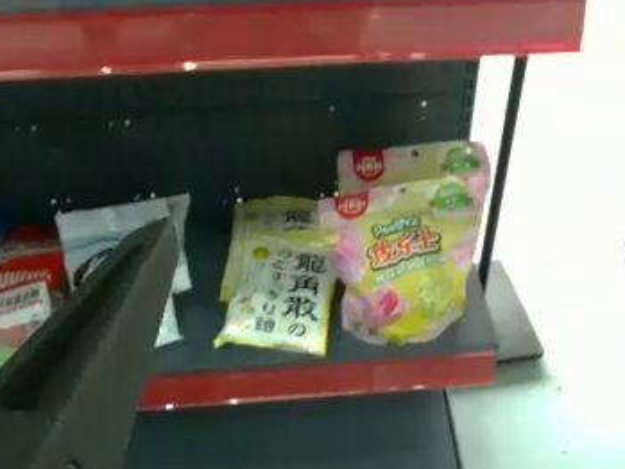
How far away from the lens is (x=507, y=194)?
5.175 ft

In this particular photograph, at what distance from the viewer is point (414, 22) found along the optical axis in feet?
1.271

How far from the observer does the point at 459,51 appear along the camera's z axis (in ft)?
1.291

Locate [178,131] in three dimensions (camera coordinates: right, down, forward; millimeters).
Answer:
(-178, -137, 813)

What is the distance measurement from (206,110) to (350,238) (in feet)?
1.000

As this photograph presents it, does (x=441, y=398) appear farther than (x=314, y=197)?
Yes

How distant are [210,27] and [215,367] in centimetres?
41.1

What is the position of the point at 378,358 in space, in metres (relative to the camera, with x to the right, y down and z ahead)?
(0.079, 0.147, 0.677)

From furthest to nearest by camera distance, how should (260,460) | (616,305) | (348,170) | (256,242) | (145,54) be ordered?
(616,305), (260,460), (256,242), (348,170), (145,54)

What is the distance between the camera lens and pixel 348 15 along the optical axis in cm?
38.5

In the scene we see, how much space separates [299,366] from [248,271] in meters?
0.145

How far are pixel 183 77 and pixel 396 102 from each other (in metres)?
0.275

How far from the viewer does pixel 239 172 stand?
862mm

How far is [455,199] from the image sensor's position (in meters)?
0.591

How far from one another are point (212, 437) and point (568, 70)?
1.666m

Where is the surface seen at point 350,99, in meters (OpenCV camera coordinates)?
(0.051, -0.177, 0.781)

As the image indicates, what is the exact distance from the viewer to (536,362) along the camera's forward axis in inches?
47.00

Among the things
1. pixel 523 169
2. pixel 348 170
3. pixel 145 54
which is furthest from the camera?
pixel 523 169

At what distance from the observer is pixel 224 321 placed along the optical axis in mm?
716

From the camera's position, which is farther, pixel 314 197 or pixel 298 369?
pixel 314 197

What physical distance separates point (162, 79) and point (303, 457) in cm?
65.3

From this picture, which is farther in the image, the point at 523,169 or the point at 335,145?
the point at 523,169

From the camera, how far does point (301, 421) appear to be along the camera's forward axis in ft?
3.439
